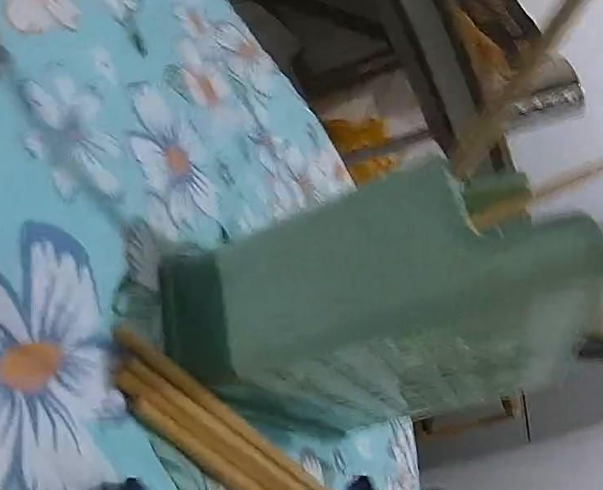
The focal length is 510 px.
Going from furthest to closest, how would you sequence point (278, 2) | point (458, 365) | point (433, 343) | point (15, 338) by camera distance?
point (278, 2), point (458, 365), point (433, 343), point (15, 338)

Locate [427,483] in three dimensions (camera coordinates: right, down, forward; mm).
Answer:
(615, 1070, 2115)

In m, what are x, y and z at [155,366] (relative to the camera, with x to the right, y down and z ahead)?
(-0.042, 0.034, 0.139)

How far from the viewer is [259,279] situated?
0.541ft

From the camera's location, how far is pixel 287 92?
1.348 feet

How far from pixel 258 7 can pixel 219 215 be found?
1.038m

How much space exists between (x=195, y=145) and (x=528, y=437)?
86.53 inches

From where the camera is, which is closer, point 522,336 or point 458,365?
point 522,336

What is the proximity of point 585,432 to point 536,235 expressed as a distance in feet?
7.843

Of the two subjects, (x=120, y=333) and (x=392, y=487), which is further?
(x=392, y=487)

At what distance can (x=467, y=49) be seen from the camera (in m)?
0.601

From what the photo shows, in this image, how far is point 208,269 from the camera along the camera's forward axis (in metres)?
0.173

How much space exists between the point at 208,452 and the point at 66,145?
0.104m

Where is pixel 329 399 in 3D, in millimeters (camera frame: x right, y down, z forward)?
(12, 61, 195)

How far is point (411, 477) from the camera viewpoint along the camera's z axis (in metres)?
0.412

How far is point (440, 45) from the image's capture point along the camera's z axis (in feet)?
2.076

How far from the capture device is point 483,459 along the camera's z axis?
206.7 centimetres

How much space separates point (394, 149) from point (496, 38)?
0.478 meters

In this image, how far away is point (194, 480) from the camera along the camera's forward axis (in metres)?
0.135

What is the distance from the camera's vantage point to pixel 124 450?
115mm

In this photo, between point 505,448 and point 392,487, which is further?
point 505,448

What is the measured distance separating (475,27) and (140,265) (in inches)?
33.74

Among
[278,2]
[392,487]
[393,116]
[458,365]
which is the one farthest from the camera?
[393,116]
